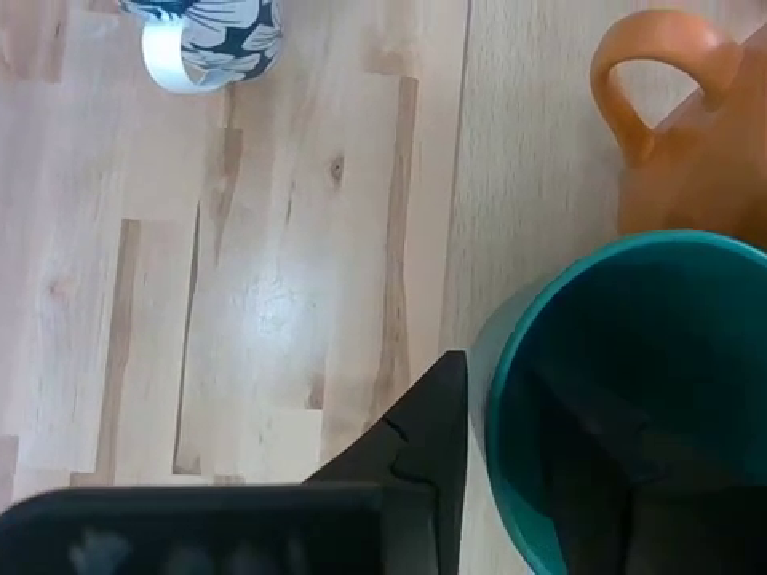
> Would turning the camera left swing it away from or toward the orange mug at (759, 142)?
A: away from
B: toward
A: away from
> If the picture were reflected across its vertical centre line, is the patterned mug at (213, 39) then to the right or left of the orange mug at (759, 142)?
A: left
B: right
B: right
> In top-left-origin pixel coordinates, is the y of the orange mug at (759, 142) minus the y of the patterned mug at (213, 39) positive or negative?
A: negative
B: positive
B: positive
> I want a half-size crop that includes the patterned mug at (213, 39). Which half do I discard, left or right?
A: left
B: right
B: right
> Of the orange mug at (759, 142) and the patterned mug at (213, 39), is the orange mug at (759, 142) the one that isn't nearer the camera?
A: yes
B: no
B: no
